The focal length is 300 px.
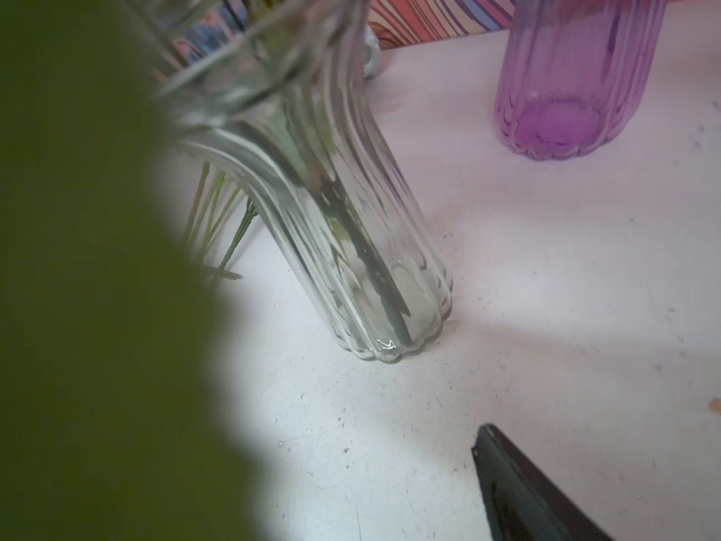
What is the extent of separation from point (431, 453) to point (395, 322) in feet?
0.279

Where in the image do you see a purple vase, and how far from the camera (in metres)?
(564, 93), 0.227 metres

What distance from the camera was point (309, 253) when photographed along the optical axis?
0.522 feet

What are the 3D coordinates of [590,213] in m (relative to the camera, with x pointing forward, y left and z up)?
(0.242, -0.179, 0.042)

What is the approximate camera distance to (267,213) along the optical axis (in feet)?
0.463

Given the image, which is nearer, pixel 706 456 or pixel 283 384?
pixel 706 456

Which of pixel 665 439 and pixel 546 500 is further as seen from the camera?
pixel 665 439

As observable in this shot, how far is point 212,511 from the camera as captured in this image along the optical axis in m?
0.079

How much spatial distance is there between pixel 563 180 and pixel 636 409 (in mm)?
169

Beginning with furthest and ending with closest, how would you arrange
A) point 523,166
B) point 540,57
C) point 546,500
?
point 523,166
point 540,57
point 546,500

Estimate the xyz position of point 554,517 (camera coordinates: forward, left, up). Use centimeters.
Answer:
(6.3, -3.9, -4.7)

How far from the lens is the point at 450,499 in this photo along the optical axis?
0.618 feet

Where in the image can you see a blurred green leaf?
(53,281)

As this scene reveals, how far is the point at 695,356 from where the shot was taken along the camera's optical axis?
0.602 ft

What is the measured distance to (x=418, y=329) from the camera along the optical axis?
213mm

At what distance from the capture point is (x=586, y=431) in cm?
18.4

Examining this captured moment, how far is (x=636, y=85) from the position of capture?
0.228m

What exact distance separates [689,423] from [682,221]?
12.9cm

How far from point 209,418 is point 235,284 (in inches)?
5.09
